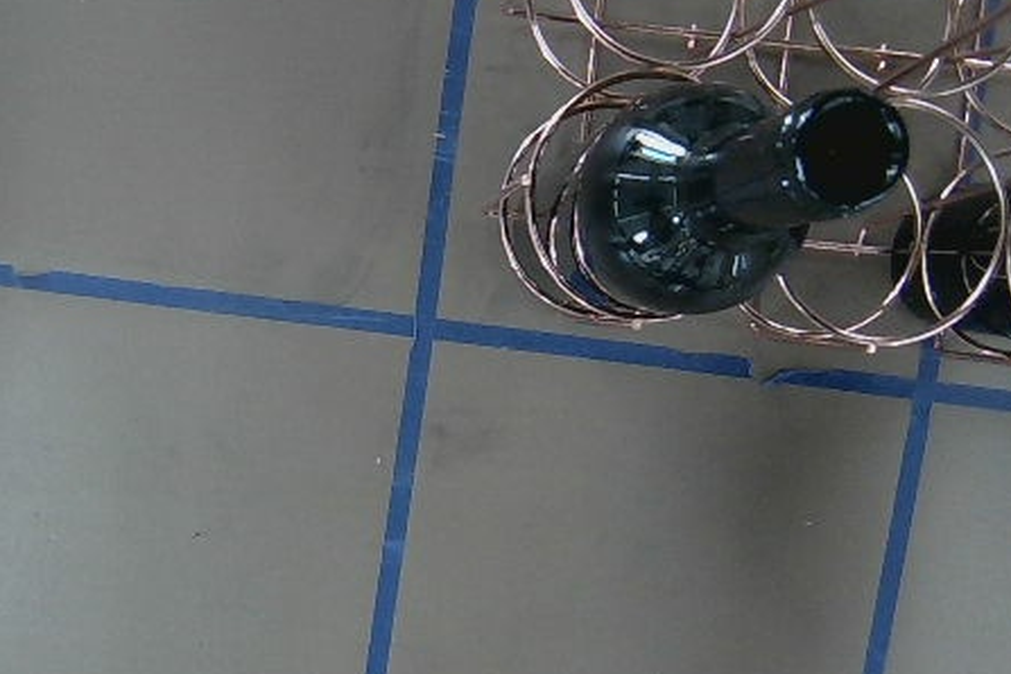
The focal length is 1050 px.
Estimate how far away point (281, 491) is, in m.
0.491
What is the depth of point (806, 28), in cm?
47.6
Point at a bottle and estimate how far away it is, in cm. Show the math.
Position in the image: (695, 195)
Opposite edges: (662, 90), (788, 253)
Apparent span = √((788 - 662)² + (253 - 90)²) = 206 px
Physical span ≈ 6.2 cm
Distance = focal length · physical span / apparent span = 1050 · 6.2 / 206 = 31.6 cm
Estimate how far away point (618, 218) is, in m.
0.315
